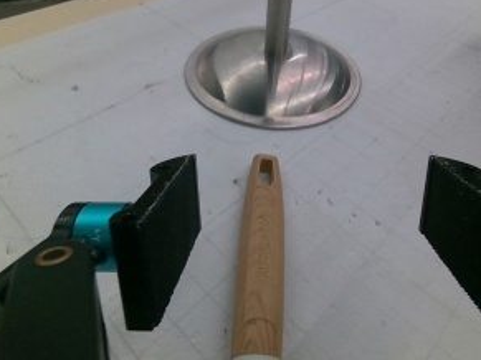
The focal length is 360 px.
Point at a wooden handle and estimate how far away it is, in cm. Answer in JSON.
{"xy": [257, 317], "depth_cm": 14.7}
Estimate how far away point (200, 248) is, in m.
0.188
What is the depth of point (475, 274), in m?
0.080
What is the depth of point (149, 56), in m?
0.311
